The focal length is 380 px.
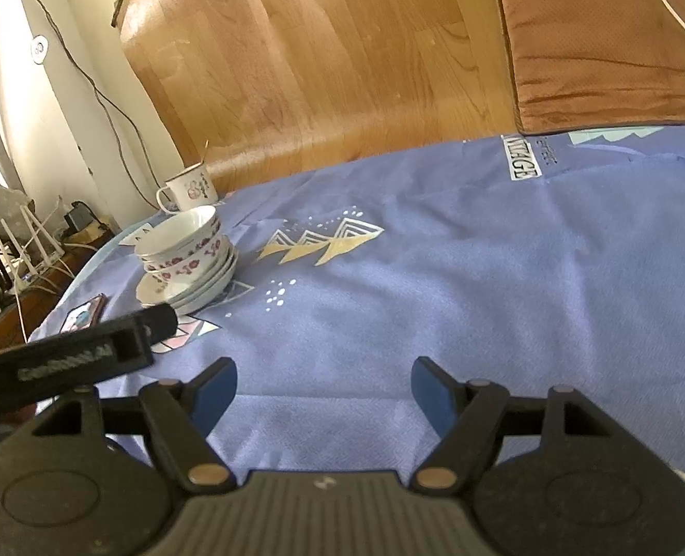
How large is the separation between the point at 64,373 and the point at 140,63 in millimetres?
828

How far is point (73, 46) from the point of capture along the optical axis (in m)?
0.639

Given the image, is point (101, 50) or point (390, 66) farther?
point (101, 50)

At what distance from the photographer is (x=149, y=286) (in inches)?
15.00

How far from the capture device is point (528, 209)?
305 mm

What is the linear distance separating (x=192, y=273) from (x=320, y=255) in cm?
12.1

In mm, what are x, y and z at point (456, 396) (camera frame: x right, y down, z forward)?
(29, 30, 93)

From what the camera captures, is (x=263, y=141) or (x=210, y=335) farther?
(x=263, y=141)

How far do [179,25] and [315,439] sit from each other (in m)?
0.782

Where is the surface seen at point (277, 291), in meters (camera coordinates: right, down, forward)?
(-0.056, 0.011, 0.332)

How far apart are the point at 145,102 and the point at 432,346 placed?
0.852m

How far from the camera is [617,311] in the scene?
0.610ft

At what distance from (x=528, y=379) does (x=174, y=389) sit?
168 millimetres

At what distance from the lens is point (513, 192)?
13.41 inches

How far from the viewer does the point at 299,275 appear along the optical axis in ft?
1.118

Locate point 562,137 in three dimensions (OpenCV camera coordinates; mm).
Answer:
(292, -182, 425)

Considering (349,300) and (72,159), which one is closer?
(349,300)

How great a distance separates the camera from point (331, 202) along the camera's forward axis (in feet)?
1.566

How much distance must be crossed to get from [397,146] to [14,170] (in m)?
1.097

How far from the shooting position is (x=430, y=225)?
33.7cm

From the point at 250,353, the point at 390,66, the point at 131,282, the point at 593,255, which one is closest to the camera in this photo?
the point at 593,255

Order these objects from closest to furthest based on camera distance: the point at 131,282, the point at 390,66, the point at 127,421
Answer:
the point at 127,421
the point at 131,282
the point at 390,66

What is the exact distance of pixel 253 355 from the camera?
0.275 meters
